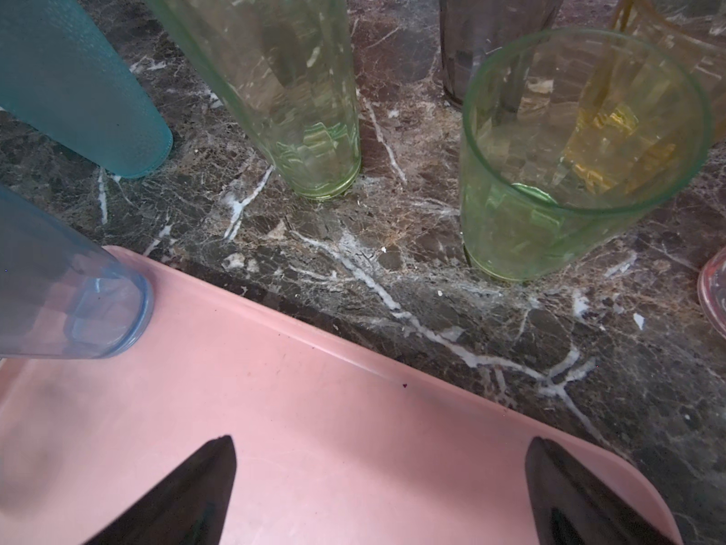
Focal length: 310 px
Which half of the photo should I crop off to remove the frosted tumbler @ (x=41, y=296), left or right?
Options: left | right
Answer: left
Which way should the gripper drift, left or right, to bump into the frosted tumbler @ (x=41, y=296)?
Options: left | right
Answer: left
